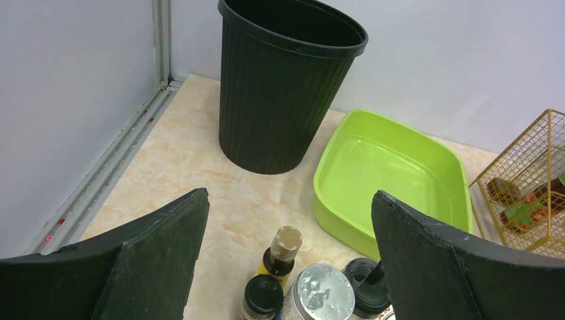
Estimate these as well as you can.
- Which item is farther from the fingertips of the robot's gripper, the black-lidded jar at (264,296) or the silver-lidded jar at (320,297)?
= black-lidded jar
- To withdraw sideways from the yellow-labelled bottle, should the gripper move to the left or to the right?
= right
